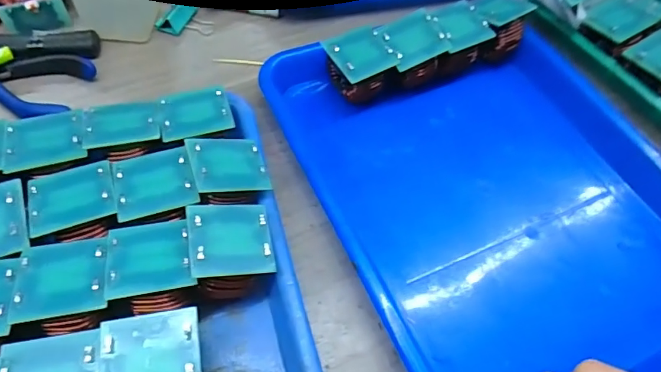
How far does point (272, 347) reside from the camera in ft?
0.90

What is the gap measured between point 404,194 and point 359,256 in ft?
0.27

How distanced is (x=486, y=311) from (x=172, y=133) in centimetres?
23.5

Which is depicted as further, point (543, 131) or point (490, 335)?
point (543, 131)

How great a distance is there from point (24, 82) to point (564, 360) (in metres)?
0.46

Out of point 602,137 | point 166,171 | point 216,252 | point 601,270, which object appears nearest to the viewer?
point 216,252

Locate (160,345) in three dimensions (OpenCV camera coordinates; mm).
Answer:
(-86, 81, 231)

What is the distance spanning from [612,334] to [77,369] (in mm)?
319

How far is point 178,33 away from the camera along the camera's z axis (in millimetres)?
422

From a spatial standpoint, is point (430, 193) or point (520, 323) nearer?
point (520, 323)

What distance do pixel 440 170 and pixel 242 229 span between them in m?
0.17

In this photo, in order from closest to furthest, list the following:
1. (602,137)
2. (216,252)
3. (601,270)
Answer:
(216,252)
(601,270)
(602,137)

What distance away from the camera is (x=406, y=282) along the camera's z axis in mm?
303

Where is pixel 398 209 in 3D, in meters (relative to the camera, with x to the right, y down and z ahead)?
(0.050, 0.017, 0.337)

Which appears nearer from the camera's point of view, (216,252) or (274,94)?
(216,252)

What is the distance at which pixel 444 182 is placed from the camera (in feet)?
1.17

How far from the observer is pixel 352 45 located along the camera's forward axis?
36.0cm

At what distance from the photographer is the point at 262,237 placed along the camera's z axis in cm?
27.1

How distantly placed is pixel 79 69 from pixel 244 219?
0.22m

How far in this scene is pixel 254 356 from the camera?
27.3cm

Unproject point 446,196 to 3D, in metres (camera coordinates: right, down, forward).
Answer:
(0.089, 0.008, 0.352)

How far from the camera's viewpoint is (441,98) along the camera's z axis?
396mm

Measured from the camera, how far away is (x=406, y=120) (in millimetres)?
381
